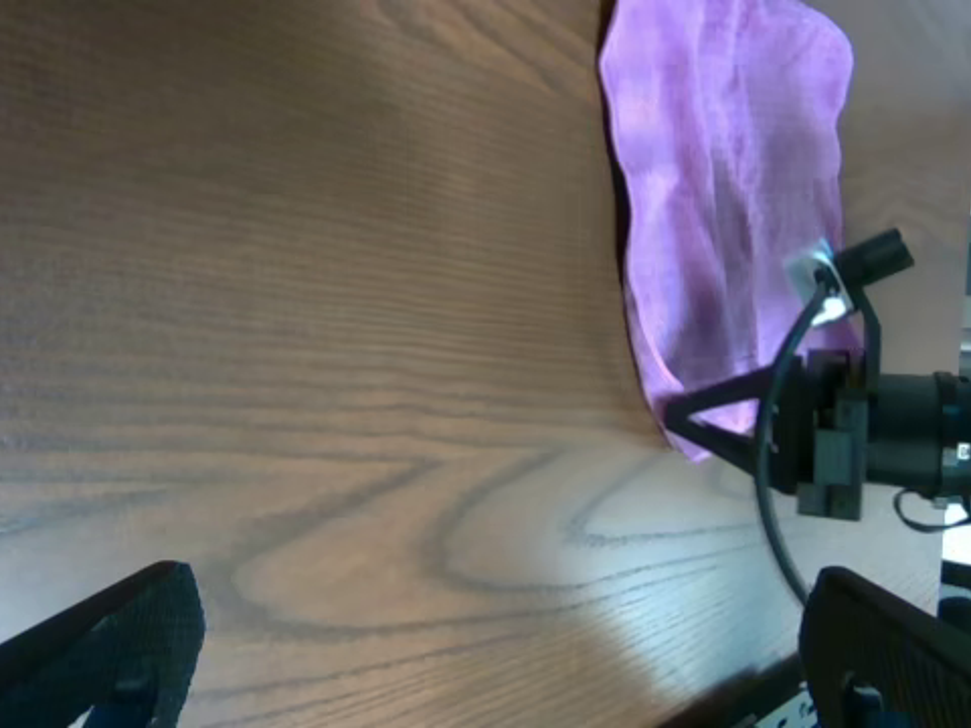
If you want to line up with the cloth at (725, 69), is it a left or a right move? My answer: right.
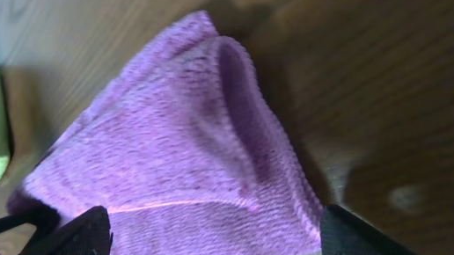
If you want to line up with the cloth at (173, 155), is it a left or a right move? My answer: left.
